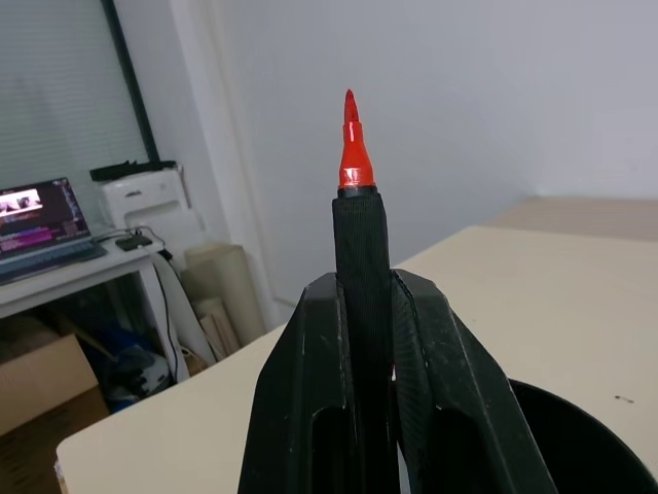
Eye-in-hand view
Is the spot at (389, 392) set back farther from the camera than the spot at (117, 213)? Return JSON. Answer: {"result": false}
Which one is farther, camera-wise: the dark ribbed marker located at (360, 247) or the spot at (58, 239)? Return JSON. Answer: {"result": "spot at (58, 239)"}
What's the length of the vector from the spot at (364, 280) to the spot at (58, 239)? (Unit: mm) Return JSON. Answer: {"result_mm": 1323}
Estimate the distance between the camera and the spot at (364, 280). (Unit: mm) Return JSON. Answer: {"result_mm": 88}
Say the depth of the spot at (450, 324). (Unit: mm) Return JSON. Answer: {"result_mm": 72}
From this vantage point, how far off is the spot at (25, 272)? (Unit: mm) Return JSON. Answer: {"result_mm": 985}
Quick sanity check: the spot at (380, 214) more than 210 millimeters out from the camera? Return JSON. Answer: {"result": false}
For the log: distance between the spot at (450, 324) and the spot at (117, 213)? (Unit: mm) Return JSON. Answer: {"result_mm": 1488}
